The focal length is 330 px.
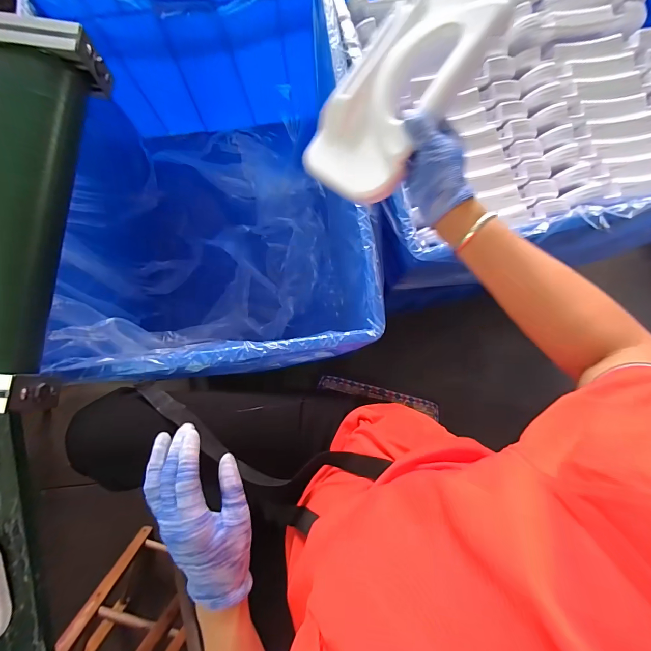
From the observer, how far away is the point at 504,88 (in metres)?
0.581

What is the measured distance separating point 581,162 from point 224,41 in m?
0.745

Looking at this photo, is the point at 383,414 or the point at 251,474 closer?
the point at 251,474

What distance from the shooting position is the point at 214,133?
94.7cm

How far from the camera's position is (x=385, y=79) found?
0.367m

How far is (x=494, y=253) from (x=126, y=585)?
1465 millimetres

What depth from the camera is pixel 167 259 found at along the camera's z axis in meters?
0.882

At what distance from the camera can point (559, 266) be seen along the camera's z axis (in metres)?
0.303

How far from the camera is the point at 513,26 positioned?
58.8 centimetres

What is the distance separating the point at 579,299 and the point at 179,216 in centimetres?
97.1

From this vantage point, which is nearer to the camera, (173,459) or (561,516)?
(561,516)

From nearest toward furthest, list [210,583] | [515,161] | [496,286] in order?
[210,583] → [496,286] → [515,161]

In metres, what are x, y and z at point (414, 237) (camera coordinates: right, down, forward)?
(0.136, -0.136, 0.506)

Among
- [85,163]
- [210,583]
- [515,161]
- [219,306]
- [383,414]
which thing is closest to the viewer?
[210,583]

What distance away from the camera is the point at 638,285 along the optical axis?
4.565 ft

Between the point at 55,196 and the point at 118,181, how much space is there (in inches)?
15.59

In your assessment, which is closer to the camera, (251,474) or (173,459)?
(173,459)

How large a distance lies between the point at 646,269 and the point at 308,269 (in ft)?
4.783

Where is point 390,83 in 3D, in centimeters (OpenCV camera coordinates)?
(7.3, -27.2, 36.6)

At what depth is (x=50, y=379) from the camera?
1.326ft

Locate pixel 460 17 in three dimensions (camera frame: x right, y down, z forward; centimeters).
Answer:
(14.2, -32.5, 34.2)

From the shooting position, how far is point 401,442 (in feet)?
1.314

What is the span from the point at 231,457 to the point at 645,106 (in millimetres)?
878
